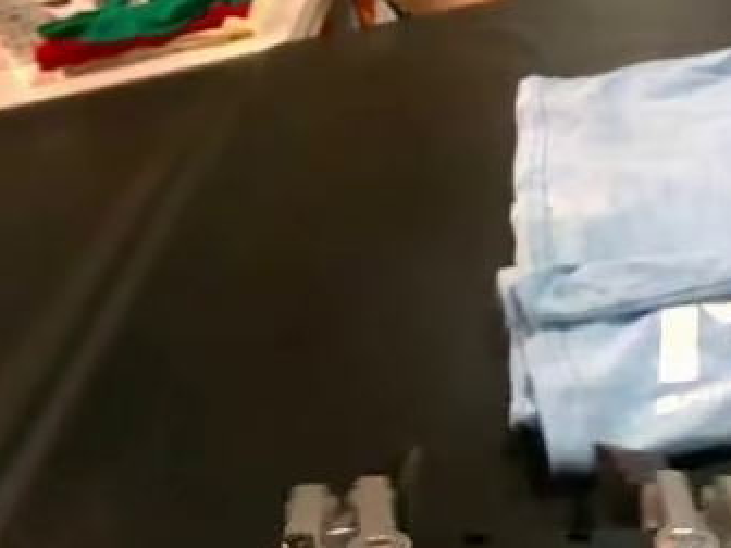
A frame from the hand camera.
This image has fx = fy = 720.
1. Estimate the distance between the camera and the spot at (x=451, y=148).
46.8cm.
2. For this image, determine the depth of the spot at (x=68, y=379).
39.2cm.
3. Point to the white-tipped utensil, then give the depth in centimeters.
Not visible.
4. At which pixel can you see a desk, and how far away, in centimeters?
(x=177, y=283), 43.6cm
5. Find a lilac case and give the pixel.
No lilac case in view.
